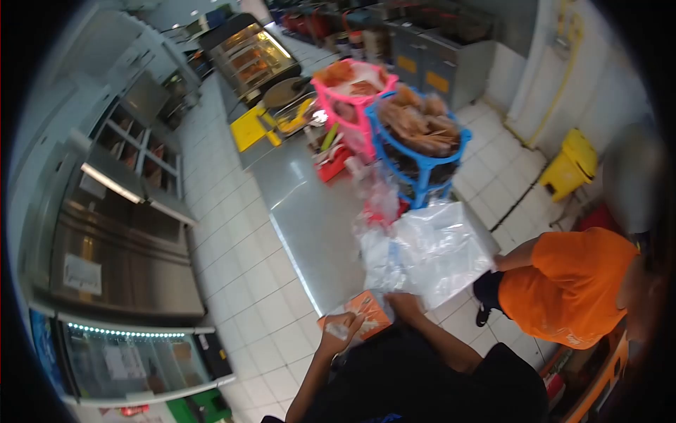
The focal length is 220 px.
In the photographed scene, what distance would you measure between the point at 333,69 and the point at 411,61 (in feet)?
5.301

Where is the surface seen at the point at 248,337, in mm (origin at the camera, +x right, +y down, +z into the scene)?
(-745, 1007, 1483)

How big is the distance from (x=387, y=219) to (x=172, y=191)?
2.704 metres

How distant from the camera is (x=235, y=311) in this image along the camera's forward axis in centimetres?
159.5

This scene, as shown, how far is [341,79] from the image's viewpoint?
642 mm

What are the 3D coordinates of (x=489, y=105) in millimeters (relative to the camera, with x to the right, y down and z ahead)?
(1714, -1250, 1752)

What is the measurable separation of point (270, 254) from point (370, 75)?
1.595 metres

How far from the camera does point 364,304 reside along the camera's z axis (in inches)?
19.57

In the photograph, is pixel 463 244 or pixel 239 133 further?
pixel 239 133

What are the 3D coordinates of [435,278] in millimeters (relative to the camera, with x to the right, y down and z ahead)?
(324, 206, 649)

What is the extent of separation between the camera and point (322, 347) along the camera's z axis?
41.7cm

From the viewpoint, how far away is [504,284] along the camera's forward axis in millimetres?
691

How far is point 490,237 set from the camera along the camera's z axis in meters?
0.638

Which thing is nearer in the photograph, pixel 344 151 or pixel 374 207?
pixel 374 207

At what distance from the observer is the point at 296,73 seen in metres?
1.226

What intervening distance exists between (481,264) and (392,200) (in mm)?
393

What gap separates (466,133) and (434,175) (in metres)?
0.168

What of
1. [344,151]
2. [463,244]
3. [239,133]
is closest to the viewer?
[463,244]

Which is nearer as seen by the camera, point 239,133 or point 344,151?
point 344,151

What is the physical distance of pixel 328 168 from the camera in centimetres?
87.7

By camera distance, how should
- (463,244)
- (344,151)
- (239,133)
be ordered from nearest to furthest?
(463,244) < (344,151) < (239,133)

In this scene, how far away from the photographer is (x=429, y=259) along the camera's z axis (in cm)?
66.5

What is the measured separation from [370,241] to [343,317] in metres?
0.341
